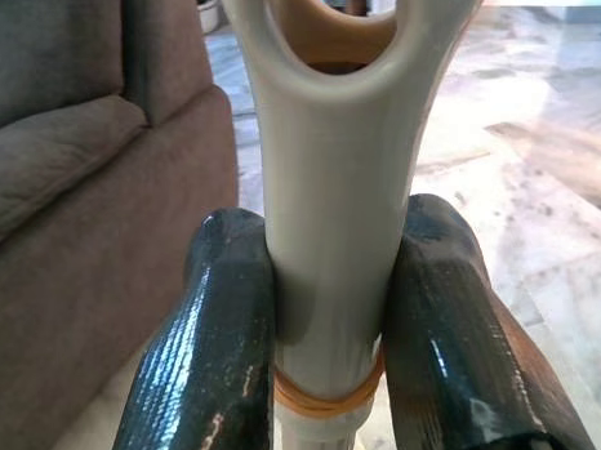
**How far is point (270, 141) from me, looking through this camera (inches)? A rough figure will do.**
3 inches

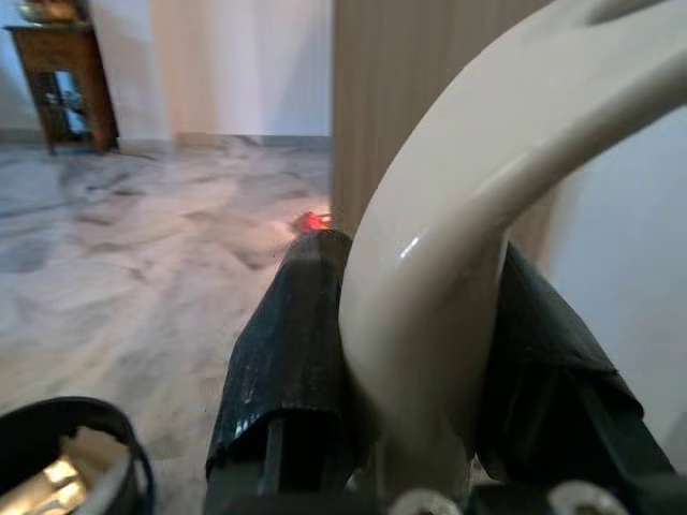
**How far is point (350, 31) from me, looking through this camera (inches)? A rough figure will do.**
31 inches

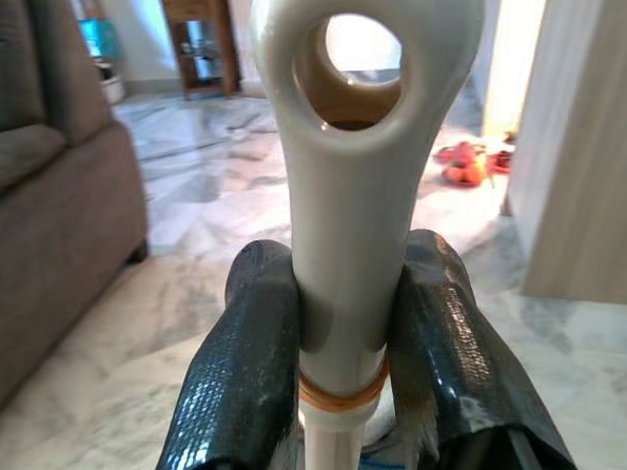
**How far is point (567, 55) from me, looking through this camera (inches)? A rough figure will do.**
36 inches

